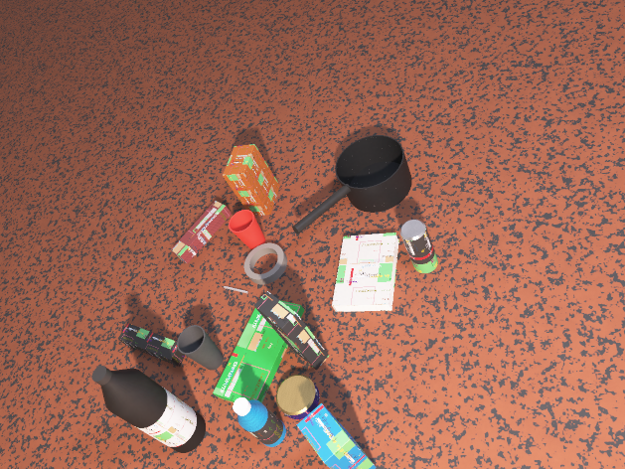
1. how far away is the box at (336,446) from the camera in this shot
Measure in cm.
96 centimeters
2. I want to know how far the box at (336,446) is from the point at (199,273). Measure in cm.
70 centimeters
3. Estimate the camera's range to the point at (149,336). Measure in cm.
140 centimeters
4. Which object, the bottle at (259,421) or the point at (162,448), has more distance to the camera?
The point at (162,448)
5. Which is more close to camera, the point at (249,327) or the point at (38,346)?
The point at (249,327)
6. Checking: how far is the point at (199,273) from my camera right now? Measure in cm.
152 centimeters
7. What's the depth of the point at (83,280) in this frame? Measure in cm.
166 centimeters
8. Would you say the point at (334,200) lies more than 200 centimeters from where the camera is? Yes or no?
No
